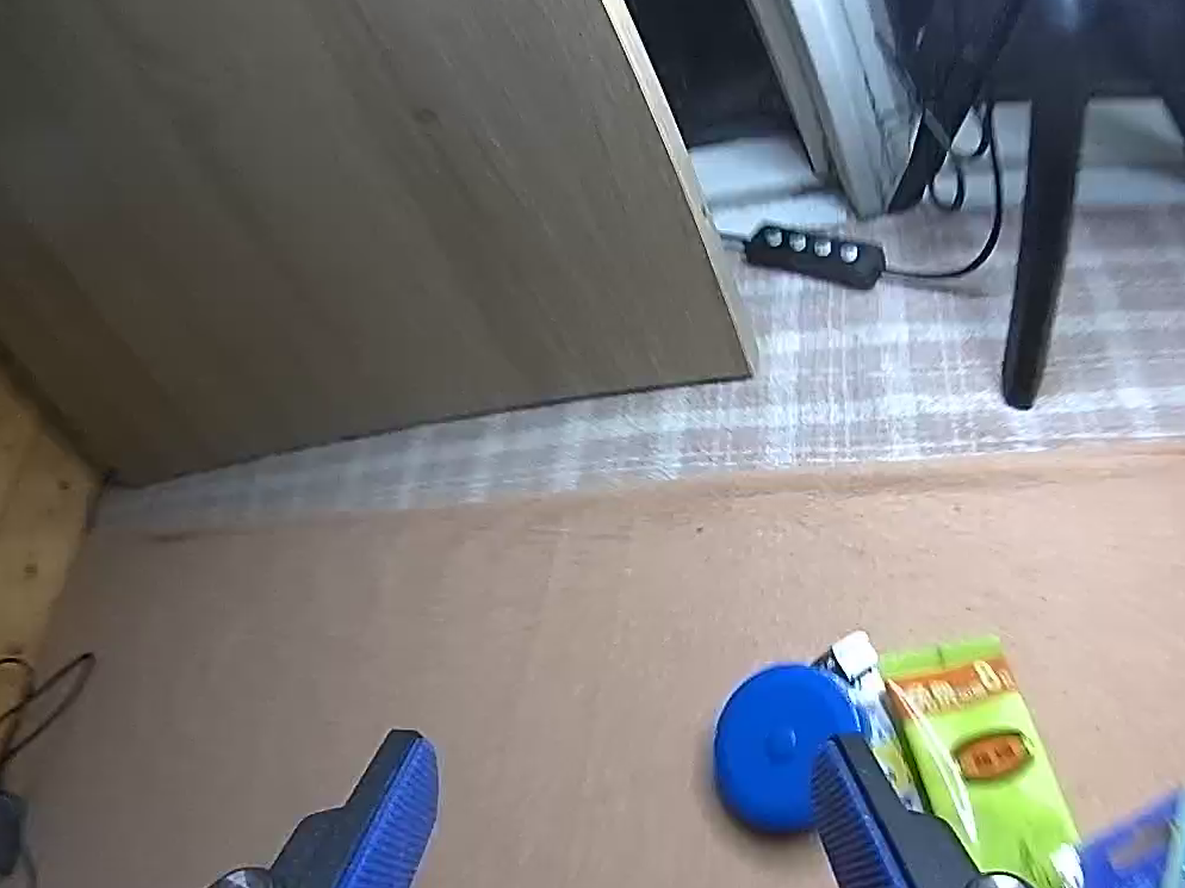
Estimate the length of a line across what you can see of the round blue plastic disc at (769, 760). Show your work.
Actual size ~ 5.2 cm
Opposite edges: (739, 820), (817, 668)
Size in pixels = sqrt((817 - 739)**2 + (820 - 668)**2) = 171 px
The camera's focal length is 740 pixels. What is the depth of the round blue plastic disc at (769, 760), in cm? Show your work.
Distance from the camera = focal length * actual size / size in pixels = 740 * 5.2 / 171 = 22.5 cm
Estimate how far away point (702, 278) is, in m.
0.28
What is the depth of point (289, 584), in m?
0.37
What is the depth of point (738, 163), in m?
0.36
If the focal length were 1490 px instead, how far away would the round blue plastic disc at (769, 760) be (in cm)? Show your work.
Distance from the camera = focal length * actual size / size in pixels = 1490 * 5.2 / 171 = 45.3 cm
